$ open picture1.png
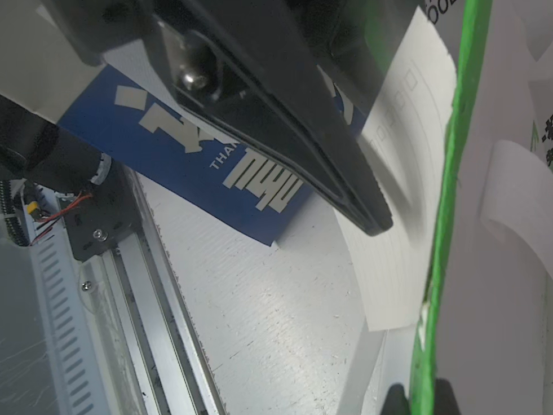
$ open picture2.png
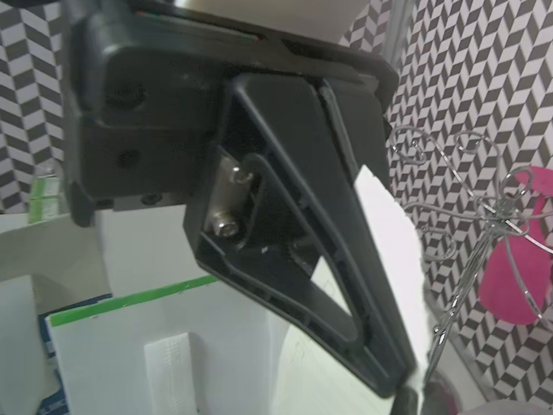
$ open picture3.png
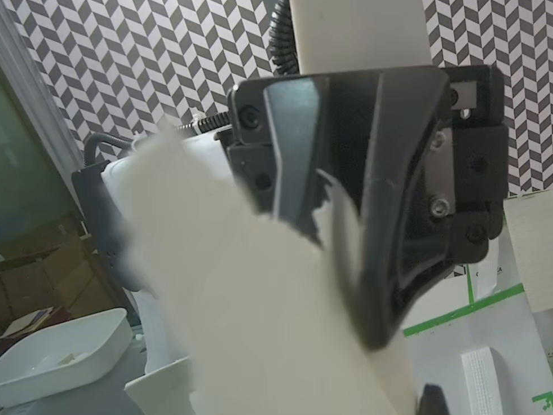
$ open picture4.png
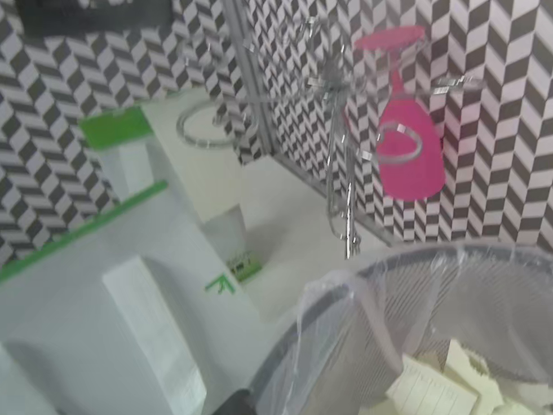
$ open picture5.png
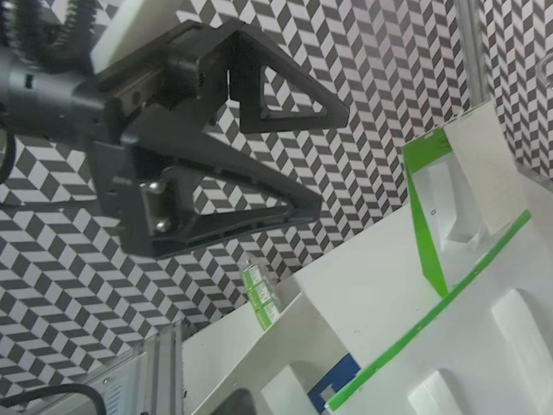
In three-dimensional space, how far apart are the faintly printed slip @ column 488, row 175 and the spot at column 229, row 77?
roughly 32.1 cm

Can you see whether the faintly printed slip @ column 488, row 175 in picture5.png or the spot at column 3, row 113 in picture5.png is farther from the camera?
the faintly printed slip @ column 488, row 175 in picture5.png

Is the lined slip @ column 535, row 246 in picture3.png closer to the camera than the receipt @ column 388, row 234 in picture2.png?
no

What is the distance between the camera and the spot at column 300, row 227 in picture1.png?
roughly 39.1 cm

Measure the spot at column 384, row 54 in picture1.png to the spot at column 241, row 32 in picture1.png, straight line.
roughly 4.5 cm

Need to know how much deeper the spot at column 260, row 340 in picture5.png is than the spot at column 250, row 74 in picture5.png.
roughly 4.0 cm

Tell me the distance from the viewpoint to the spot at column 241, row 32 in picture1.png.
roughly 8.7 cm

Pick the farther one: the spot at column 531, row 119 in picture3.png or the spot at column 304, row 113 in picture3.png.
the spot at column 531, row 119 in picture3.png

